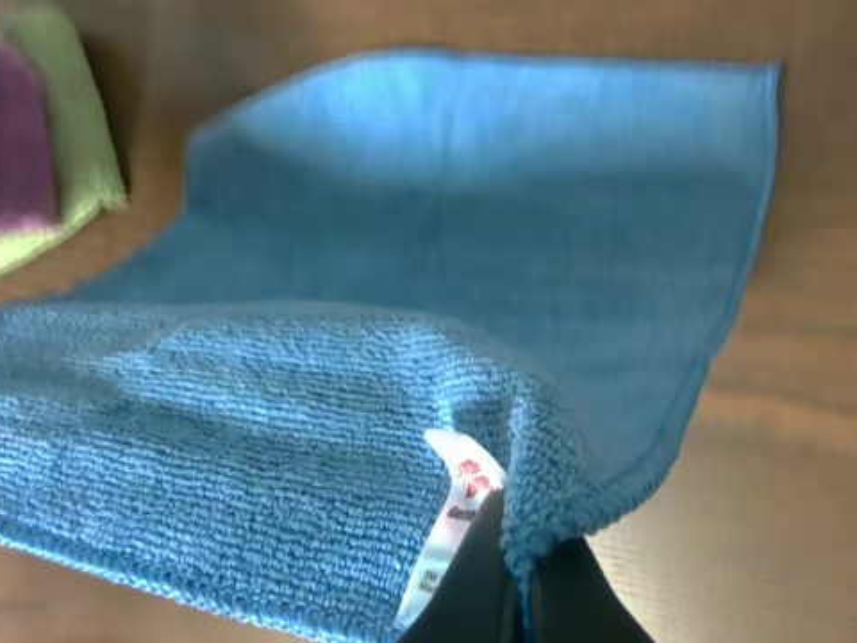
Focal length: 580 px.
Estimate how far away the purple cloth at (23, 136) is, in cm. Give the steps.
Real span: about 9.2 cm
Edge pixels: (17, 228), (29, 68)
Span in pixels = sqrt((29 - 17)^2 + (228 - 68)^2) = 160 px
Distance from the camera = focal length * real span / span in pixels = 580 * 9.2 / 160 = 33.4 cm
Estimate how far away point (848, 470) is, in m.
0.228
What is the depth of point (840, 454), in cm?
22.9
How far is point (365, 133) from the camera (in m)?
0.299
